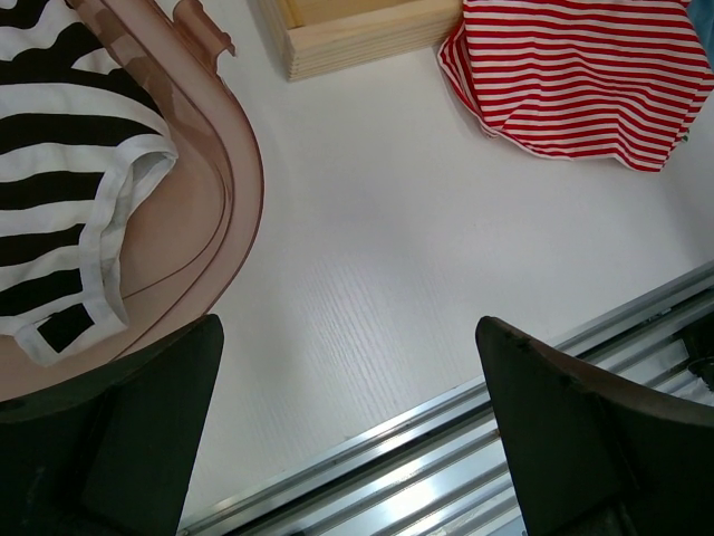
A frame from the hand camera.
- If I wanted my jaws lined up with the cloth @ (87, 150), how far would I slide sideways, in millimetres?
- It's 179 millimetres left.
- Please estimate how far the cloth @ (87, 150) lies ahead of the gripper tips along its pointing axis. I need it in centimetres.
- That'd be 16.4 centimetres.
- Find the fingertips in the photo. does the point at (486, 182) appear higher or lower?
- In the photo, the point at (486, 182) appears higher than the fingertips.
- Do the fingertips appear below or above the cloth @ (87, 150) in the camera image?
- The fingertips appear below the cloth @ (87, 150) in the camera image.
